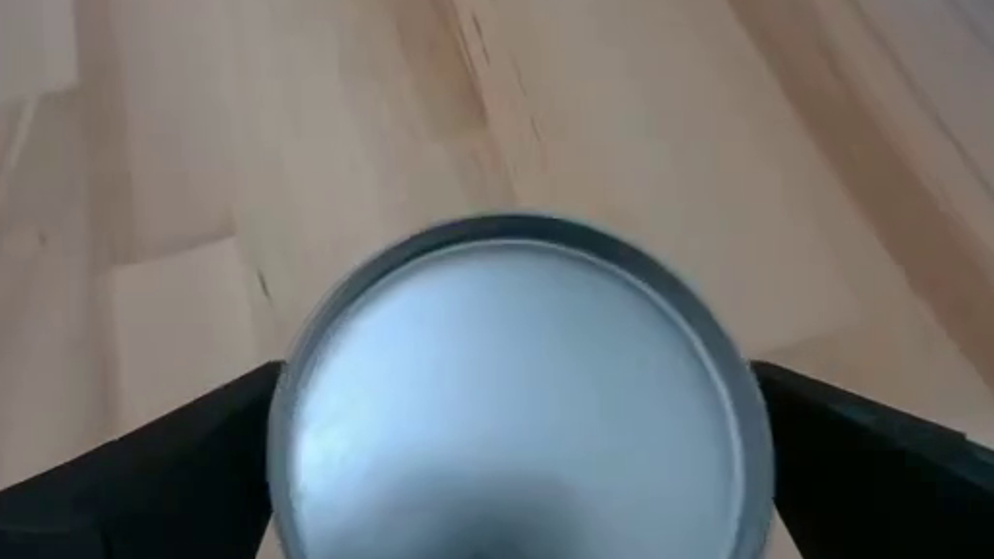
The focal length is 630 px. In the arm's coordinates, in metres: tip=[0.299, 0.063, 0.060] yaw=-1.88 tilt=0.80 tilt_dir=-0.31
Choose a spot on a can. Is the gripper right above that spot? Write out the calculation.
Can: at (521, 445)
Spot straight below the gripper: (529, 383)
Gap right in the picture ≈ -0.004 m
Gap up in the picture ≈ -0.015 m
Picture right, in the arm's axes = (cos(yaw), sin(yaw)) = (cos(-1.88), sin(-1.88)) = (-0.304, -0.953)
Picture up, in the arm's axes = (-sin(yaw), cos(yaw)) = (0.953, -0.304)
Move = gap right × picture right + gap up × picture up = -0.004 × (-0.304, -0.953) + (-0.015) × (0.953, -0.304) = (-0.013, 0.008) m
New position = tip + move = (0.299, 0.063) + (-0.013, 0.008) = (0.286, 0.071) m
Length of the move = √((-0.013)² + 0.008²) = 0.015 m
Lined up (within 0.02 m)? 0.015 < 0.02, so yes
